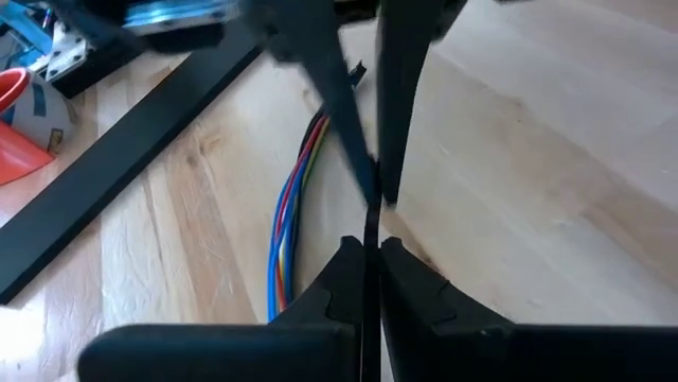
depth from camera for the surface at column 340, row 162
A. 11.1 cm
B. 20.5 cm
B

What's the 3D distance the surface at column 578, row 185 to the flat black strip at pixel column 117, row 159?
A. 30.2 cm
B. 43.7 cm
A

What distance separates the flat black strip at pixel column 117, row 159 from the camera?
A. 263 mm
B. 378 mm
A

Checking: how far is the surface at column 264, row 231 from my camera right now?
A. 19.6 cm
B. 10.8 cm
A

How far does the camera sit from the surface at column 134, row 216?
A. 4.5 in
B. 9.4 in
B

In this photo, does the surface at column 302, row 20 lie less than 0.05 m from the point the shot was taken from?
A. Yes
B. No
B

